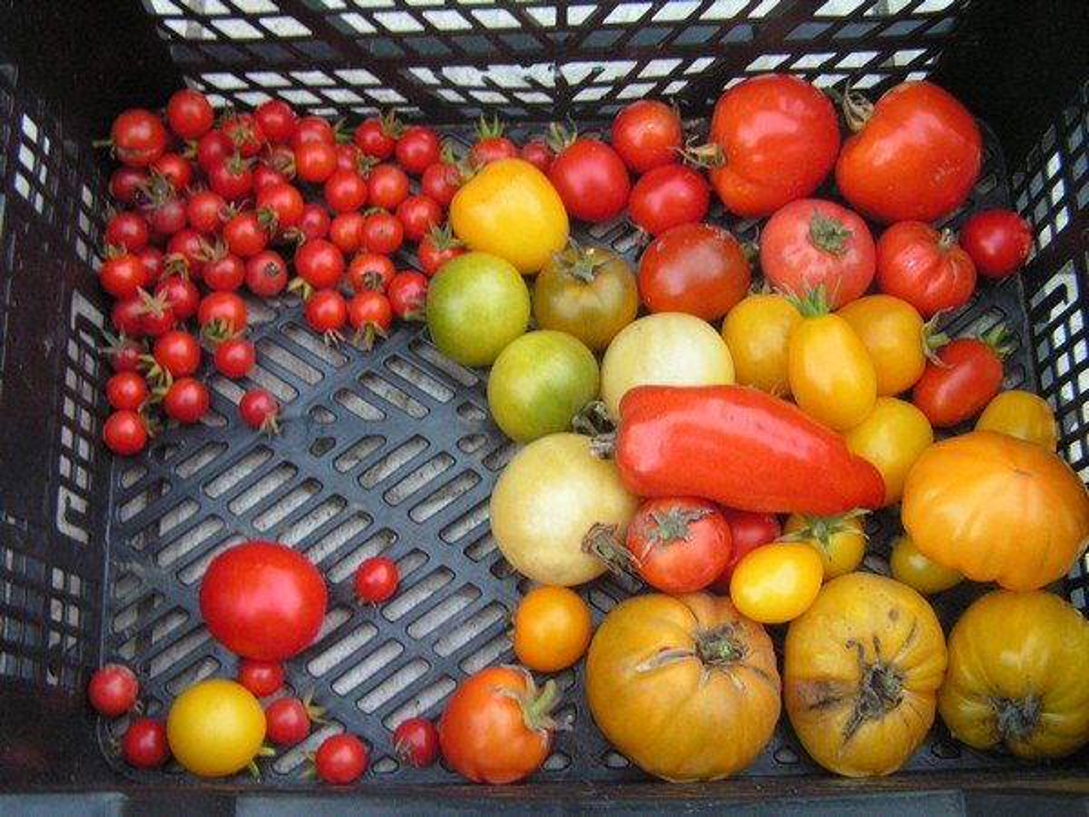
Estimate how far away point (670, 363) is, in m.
0.598
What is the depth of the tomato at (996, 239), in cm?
64.2
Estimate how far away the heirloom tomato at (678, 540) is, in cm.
62.1
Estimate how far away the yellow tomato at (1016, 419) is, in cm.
64.0
